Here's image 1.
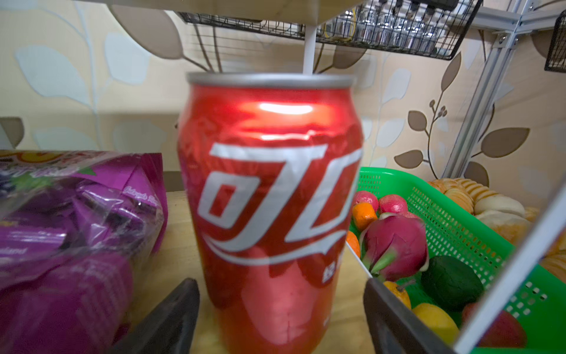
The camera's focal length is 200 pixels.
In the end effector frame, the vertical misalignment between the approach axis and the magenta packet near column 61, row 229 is 0.9 in up.
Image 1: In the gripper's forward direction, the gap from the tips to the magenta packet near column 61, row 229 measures 0.6 in.
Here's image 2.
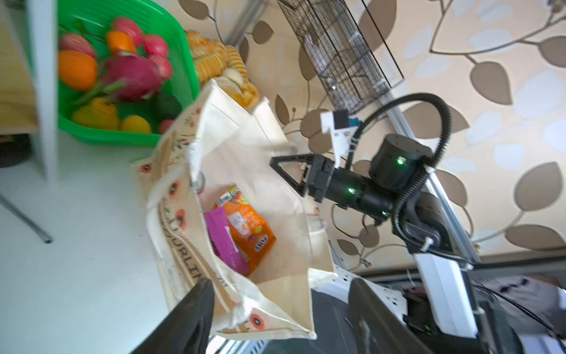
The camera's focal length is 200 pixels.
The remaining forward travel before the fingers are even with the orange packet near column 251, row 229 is 9.4 in.
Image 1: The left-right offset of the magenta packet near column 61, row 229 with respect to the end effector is 4.2 in to the left.
